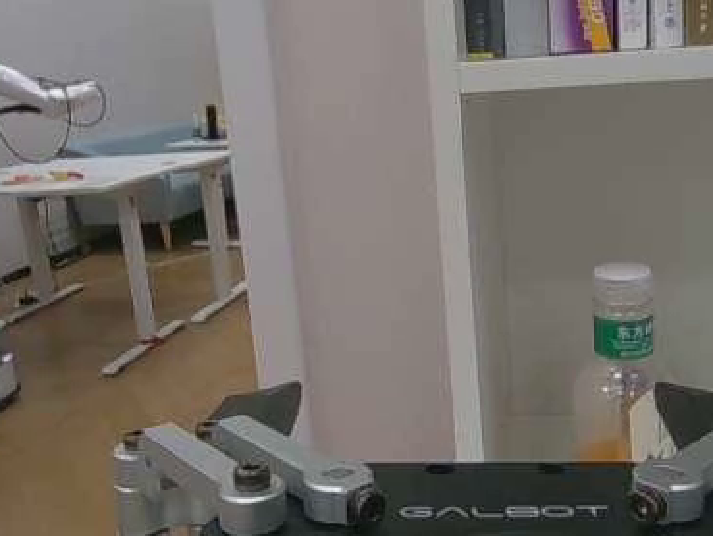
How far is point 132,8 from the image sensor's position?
5012 millimetres

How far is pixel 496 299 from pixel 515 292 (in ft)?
0.247

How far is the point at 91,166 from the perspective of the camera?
11.337 feet

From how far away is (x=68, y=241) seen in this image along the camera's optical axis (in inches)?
185.20

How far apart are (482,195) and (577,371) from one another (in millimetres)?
256

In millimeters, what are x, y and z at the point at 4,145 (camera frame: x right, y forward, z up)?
(-1753, 4107, 619)

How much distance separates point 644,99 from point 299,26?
0.321 meters

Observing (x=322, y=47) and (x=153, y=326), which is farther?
(x=153, y=326)

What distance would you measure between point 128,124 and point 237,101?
14.711 ft

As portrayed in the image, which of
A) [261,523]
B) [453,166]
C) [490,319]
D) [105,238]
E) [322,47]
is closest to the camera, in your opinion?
[261,523]

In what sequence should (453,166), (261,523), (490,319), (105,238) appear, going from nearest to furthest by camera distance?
(261,523)
(453,166)
(490,319)
(105,238)

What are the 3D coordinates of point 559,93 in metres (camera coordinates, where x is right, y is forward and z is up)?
(0.180, 0.665, 0.153)

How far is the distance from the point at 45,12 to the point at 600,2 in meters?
4.546

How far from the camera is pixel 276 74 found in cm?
74.1

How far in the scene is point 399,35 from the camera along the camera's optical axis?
2.302ft

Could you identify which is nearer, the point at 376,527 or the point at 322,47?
the point at 376,527

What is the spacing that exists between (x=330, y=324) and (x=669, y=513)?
674 mm

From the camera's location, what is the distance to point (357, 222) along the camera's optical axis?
761 mm

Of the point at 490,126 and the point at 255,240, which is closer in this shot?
the point at 490,126

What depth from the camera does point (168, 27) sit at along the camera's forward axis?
5303mm

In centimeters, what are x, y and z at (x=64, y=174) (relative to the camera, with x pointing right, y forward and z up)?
(-117.5, 330.3, 38.2)

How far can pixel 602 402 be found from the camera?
503mm

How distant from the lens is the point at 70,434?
8.272ft
